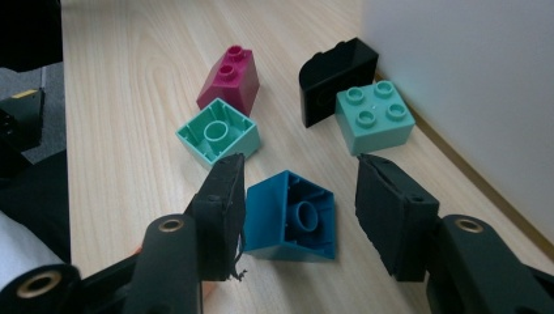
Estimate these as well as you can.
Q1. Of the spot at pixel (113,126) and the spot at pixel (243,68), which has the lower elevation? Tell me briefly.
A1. The one that's lower is the spot at pixel (113,126).

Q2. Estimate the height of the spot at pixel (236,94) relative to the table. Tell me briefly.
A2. Relative to the table, the height of the spot at pixel (236,94) is 0.9 inches.

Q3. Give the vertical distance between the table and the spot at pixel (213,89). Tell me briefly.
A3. Measured up from the table, the spot at pixel (213,89) is at 1.0 inches.

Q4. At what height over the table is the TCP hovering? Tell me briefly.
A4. The fingertips are 1.5 inches off the table.

